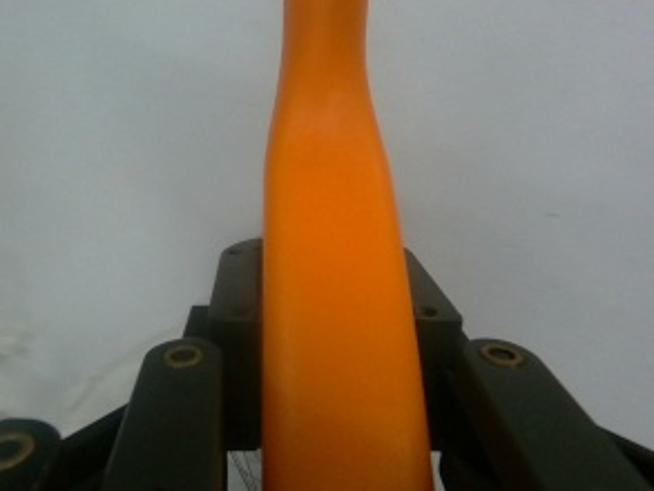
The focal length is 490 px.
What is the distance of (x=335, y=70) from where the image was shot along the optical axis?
3.88 inches

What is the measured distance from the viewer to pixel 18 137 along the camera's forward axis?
173mm

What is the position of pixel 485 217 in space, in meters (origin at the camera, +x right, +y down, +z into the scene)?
(0.047, -0.008, 0.154)

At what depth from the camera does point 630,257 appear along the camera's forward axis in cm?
14.7

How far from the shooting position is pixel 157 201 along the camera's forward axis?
6.29 inches

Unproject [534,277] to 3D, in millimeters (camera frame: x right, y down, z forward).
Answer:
(58, 9, 145)

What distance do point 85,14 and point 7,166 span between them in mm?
79

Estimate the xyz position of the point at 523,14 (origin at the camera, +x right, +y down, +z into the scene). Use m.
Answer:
(0.071, -0.085, 0.188)

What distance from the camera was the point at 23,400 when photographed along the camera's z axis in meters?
0.133

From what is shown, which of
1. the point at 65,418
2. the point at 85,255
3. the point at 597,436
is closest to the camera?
the point at 597,436

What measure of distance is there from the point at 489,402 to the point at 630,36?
0.558ft

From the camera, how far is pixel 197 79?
18.1 centimetres

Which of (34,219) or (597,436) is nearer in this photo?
(597,436)

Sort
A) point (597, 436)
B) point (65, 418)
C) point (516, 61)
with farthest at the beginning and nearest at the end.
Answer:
1. point (516, 61)
2. point (65, 418)
3. point (597, 436)

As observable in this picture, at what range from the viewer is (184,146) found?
6.65 inches

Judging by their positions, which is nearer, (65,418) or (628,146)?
(65,418)

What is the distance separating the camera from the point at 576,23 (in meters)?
0.185

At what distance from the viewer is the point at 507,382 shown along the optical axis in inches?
2.69

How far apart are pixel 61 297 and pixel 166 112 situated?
0.077 m

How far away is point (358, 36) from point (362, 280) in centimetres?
5.4

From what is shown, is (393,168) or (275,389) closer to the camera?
(275,389)

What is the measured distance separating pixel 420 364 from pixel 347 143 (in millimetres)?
42
